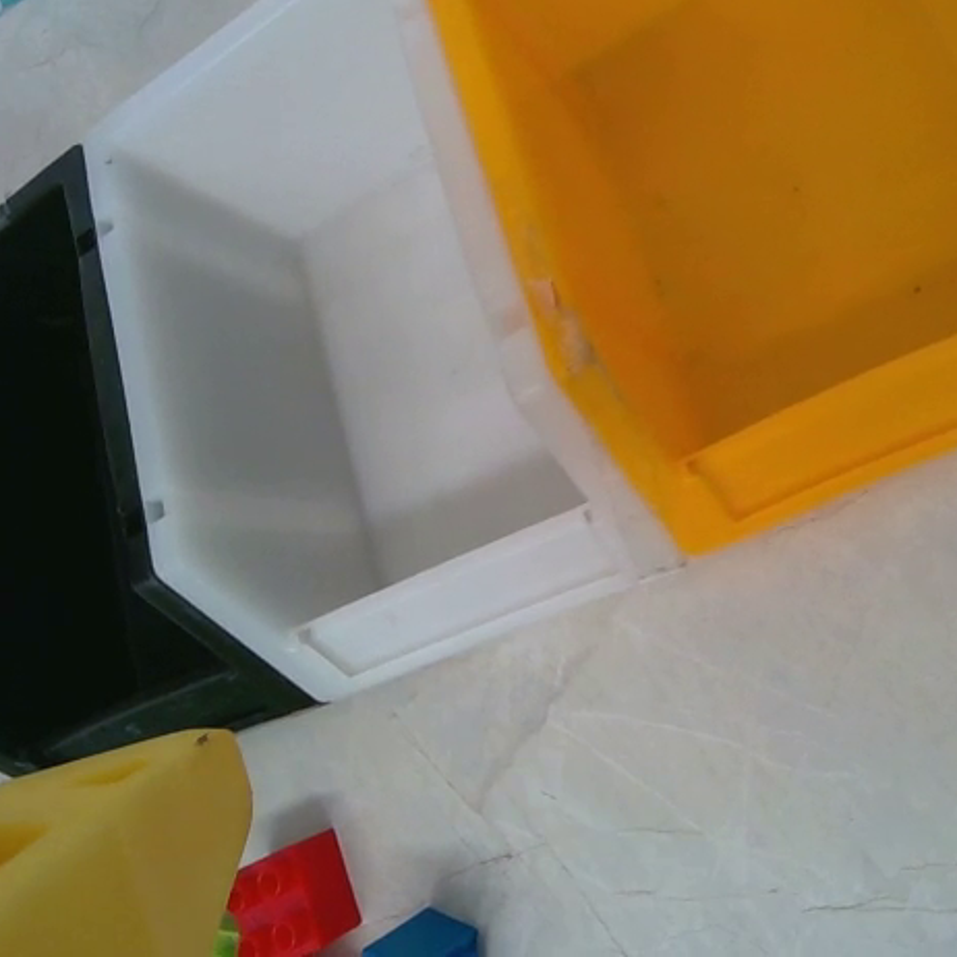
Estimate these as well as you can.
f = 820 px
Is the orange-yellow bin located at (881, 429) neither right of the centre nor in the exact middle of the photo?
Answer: no
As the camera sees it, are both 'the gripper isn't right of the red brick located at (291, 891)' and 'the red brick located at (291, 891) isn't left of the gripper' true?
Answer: no
